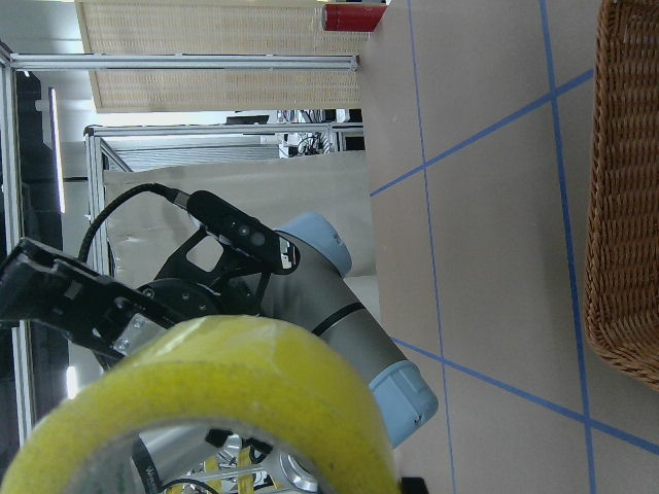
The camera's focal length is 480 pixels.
From the camera's viewpoint, is the spot at pixel (334, 166) closer in than the spot at pixel (212, 352)?
=> No.
how far away is the spot at pixel (567, 99) from the camera in this shot
=> Approx. 56.0 centimetres.
Say whether the spot at pixel (340, 304) sits closer to the lens than the spot at pixel (611, 424) does.
=> Yes.
